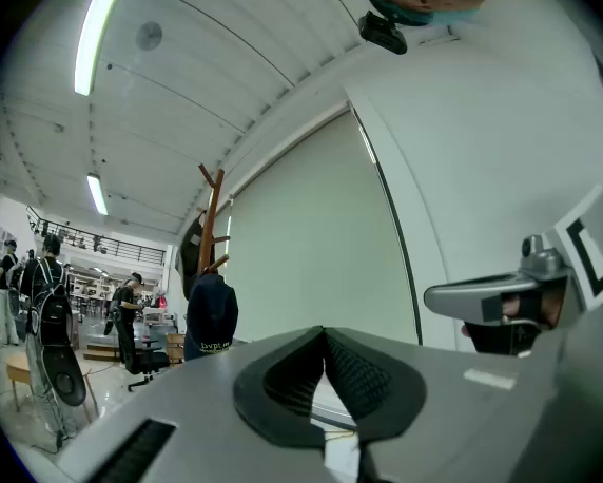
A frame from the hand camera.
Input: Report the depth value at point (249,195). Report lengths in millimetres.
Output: 1707 millimetres.
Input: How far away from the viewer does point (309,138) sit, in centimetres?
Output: 125.8 centimetres.
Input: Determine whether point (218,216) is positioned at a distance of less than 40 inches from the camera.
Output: No.
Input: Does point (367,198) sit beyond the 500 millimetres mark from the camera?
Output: Yes.
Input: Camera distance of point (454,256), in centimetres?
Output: 32.5 centimetres.
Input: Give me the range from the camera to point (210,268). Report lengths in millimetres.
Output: 416 millimetres.
